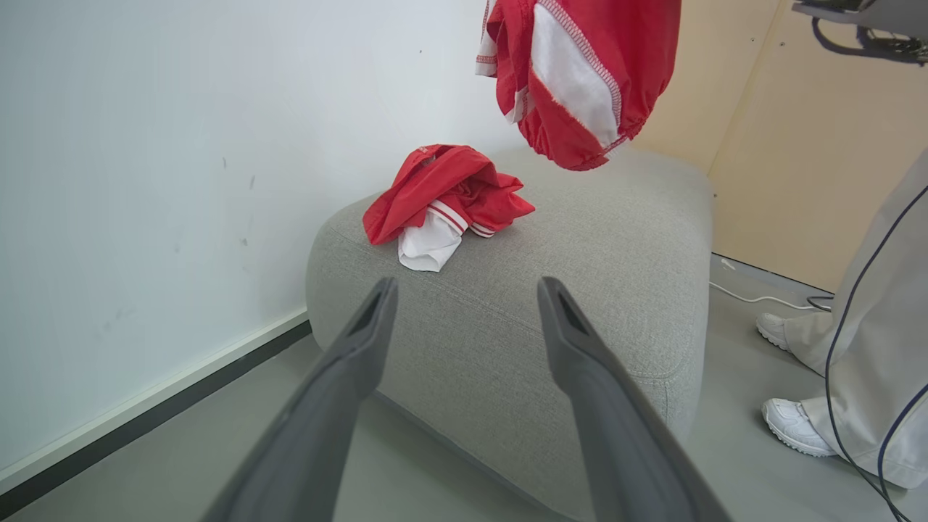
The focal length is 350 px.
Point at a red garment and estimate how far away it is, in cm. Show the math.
Position in the image: (449, 175)
Edges: (380, 196), (522, 186)
Apparent size = √((522 − 380)² + (196 − 186)²) = 142 px
Physical size ≈ 17.8 cm
Distance = focal length × physical size / apparent size = 350 × 17.8 / 142 = 43.9 cm
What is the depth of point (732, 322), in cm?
100.4
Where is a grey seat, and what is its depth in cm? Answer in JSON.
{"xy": [613, 236], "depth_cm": 51.3}
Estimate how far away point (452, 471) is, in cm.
55.1
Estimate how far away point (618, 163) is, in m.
0.868
